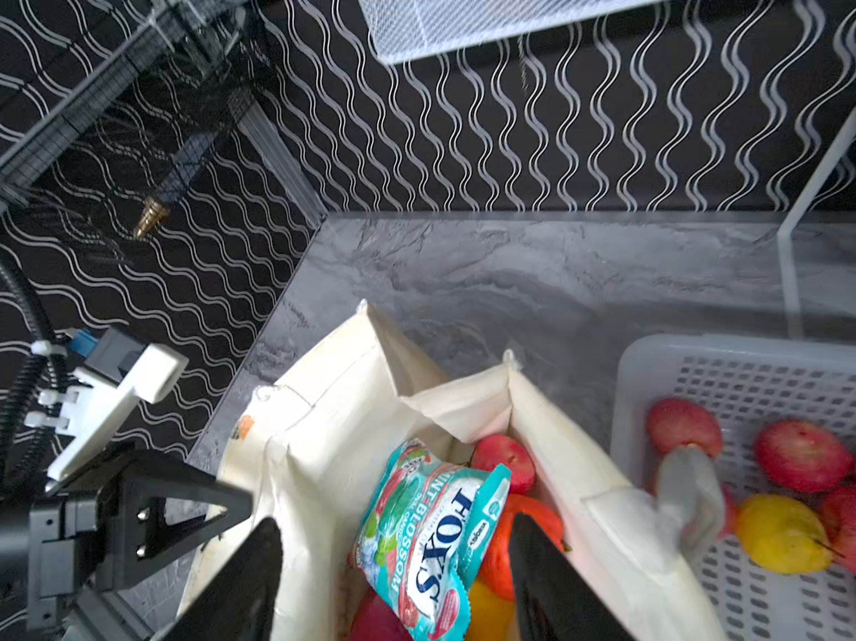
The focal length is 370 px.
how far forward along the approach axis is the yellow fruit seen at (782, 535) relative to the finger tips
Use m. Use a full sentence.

Looking down the gripper's axis, the fingertips are behind the yellow fruit seen at (782, 535) by 0.121 m.

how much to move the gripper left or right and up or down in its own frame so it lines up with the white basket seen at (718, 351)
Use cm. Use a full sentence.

The alignment correction needed for the white basket seen at (718, 351) in the gripper's own frame is 28.3 cm right and 7.7 cm down.

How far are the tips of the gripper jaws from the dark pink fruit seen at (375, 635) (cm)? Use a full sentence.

The dark pink fruit seen at (375, 635) is located 26.6 cm from the end effector's fingertips.

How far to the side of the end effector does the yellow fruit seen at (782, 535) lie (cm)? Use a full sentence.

The lateral move that lines the hand up with the yellow fruit seen at (782, 535) is 29.6 cm right.

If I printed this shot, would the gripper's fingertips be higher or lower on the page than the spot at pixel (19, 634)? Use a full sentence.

In the shot, the gripper's fingertips appear higher than the spot at pixel (19, 634).

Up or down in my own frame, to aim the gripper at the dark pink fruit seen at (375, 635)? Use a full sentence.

In the gripper's frame, pointing straight at the dark pink fruit seen at (375, 635) requires the gripper to move down.

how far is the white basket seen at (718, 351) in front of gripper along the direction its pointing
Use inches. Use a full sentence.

The remaining forward travel before the fingers are even with the white basket seen at (718, 351) is 8.4 in.

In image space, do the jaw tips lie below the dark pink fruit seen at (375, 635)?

No.

